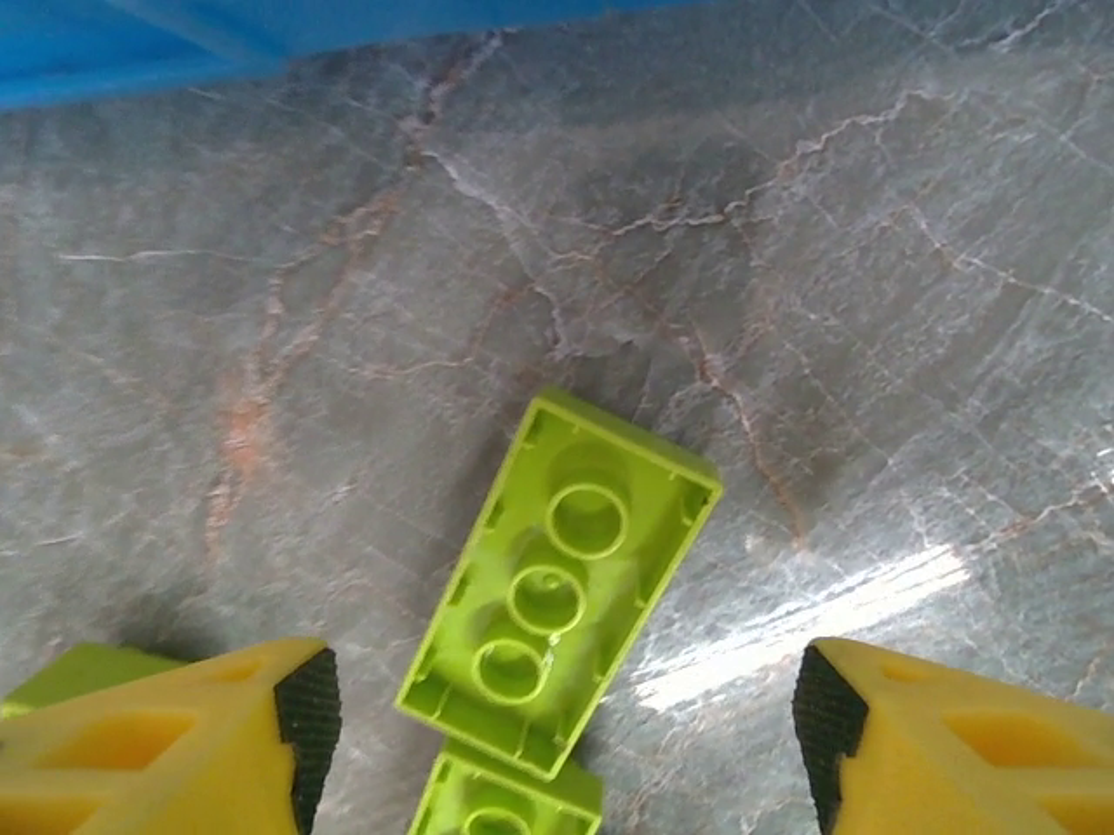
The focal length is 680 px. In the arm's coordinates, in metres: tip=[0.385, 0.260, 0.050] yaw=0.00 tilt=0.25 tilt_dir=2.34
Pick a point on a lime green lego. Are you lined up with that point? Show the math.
Lime green lego: at (597, 505)
Spot straight below the gripper: (587, 592)
Gap right in the image: about 0.001 m
Gap up in the image: about 0.015 m
Image right, in the arm's axes = (cos(yaw), sin(yaw)) = (cos(0.00), sin(0.00)) = (1.000, 0.000)
Image up, in the arm's axes = (-sin(yaw), cos(yaw)) = (0.000, 1.000)
Move = gap right * image right + gap up * image up = 0.001 * (1.000, 0.000) + 0.015 * (0.000, 1.000) = (0.001, 0.015) m
Target = tip + move = (0.385, 0.260) + (0.001, 0.015) = (0.386, 0.275) m
Distance to move = sqrt(0.001^2 + 0.015^2) = 0.015 m
Lined up (within 0.02 m)? 0.015 < 0.02, so yes
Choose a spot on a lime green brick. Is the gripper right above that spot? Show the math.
Lime green brick: at (91, 668)
Spot straight below the gripper: (587, 592)
Gap right in the image: about -0.096 m
Gap up in the image: about -0.024 m
Image right, in the arm's axes = (cos(yaw), sin(yaw)) = (cos(0.00), sin(0.00)) = (1.000, 0.000)
Image up, in the arm's axes = (-sin(yaw), cos(yaw)) = (0.000, 1.000)
Move = gap right * image right + gap up * image up = -0.096 * (1.000, 0.000) + (-0.024) * (0.000, 1.000) = (-0.096, -0.024) m
Target = tip + move = (0.385, 0.260) + (-0.096, -0.024) = (0.289, 0.236) m
Distance to move = sqrt((-0.096)^2 + (-0.024)^2) = 0.099 m
Lined up (within 0.02 m)? 0.099 >= 0.02, so no
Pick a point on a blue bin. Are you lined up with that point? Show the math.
Blue bin: at (67, 51)
Spot straight below the gripper: (587, 592)
Gap right in the image: about -0.056 m
Gap up in the image: about 0.078 m
Image right, in the arm's axes = (cos(yaw), sin(yaw)) = (cos(0.00), sin(0.00)) = (1.000, 0.000)
Image up, in the arm's axes = (-sin(yaw), cos(yaw)) = (0.000, 1.000)
Move = gap right * image right + gap up * image up = -0.056 * (1.000, 0.000) + 0.078 * (0.000, 1.000) = (-0.056, 0.078) m
Target = tip + move = (0.385, 0.260) + (-0.056, 0.078) = (0.329, 0.338) m
Distance to move = sqrt((-0.056)^2 + 0.078^2) = 0.096 m
Lined up (within 0.02 m)? 0.096 >= 0.02, so no
